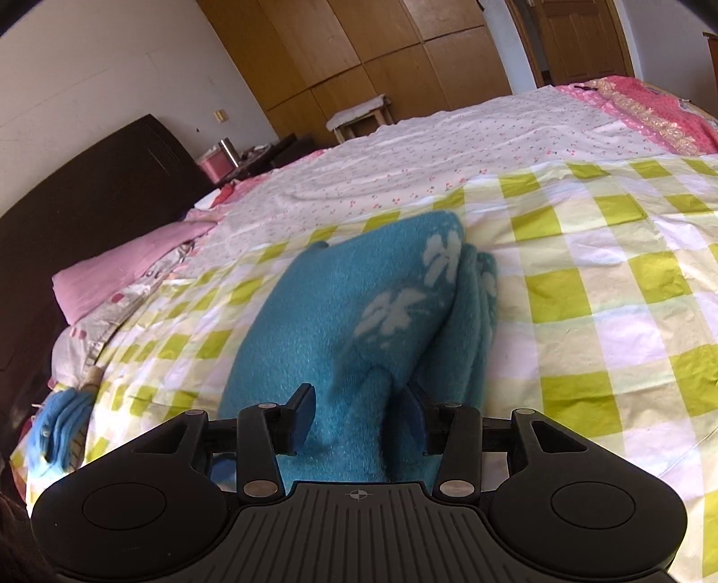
Query: Depth-wise, which is further back, the point at (400, 67) or the point at (582, 104)? Reply in plain English.
Result: The point at (400, 67) is farther.
Query: Depth of the point at (299, 87) from the viewer? Reply in plain English.
Result: 1.92 meters from the camera.
Query: What distance separates the point at (232, 216) from the camera? Reply in plain English.
Result: Close to 1.06 meters.
Query: Farther one, the point at (310, 113) or the point at (298, 176)? Reply in plain English.
Result: My answer is the point at (310, 113).
Query: Along the viewing direction, how far away is the point at (168, 170)? Reply in plain English.
Result: I'd estimate 1.31 meters.
